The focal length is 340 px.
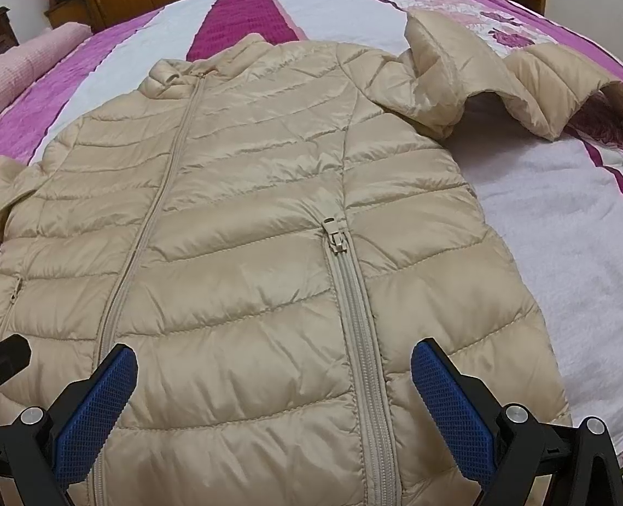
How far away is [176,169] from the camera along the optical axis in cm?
24.6

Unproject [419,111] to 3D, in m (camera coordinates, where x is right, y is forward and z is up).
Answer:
(0.081, 0.218, 0.102)

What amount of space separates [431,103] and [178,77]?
1.055ft

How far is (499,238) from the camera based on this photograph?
15.7 cm

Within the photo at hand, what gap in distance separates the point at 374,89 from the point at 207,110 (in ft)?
0.549

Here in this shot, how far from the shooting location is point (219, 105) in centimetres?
30.5

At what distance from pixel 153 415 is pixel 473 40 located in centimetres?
35.2

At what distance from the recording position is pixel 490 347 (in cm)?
12.2

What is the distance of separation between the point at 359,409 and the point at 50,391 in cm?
16.2

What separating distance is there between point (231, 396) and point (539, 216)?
21.9 cm

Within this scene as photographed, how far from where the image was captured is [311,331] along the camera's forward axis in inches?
5.50

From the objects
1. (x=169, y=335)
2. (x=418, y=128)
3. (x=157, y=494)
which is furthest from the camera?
(x=418, y=128)

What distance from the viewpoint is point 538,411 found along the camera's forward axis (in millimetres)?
103

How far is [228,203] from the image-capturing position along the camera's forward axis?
0.668 feet

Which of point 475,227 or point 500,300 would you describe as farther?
point 475,227

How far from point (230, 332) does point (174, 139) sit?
22.0 centimetres

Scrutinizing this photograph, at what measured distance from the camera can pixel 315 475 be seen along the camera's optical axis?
0.350ft

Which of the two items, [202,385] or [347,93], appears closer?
[202,385]

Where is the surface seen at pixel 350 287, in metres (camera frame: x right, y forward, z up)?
(0.018, 0.152, -0.016)

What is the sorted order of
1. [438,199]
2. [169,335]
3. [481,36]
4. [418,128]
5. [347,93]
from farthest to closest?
[481,36], [347,93], [418,128], [438,199], [169,335]

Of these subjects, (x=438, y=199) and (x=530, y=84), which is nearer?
(x=438, y=199)

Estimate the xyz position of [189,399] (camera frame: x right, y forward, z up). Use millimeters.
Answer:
(-51, 126, -63)

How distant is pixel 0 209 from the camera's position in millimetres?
233
